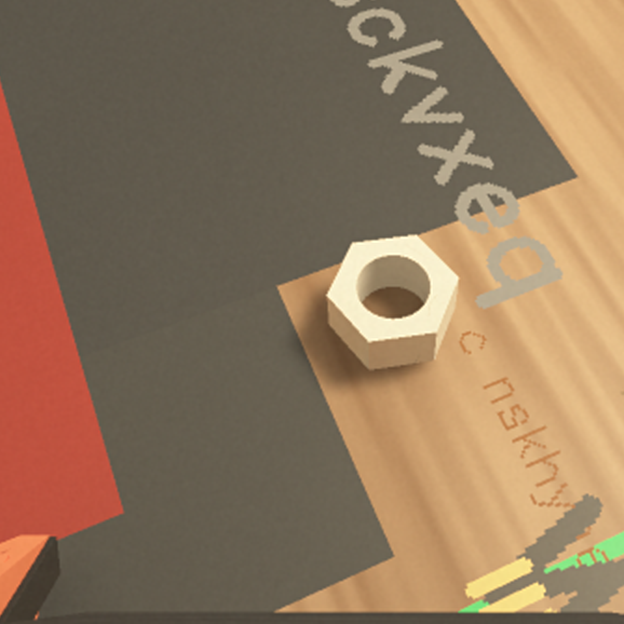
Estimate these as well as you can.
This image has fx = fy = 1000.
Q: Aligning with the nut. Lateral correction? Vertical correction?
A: You'd go 0.1 cm to the left and 2.4 cm up.
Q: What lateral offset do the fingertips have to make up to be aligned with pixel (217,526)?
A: 2.2 cm to the left to line up with pixel (217,526).
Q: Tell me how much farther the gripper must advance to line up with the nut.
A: It's 3.3 cm.
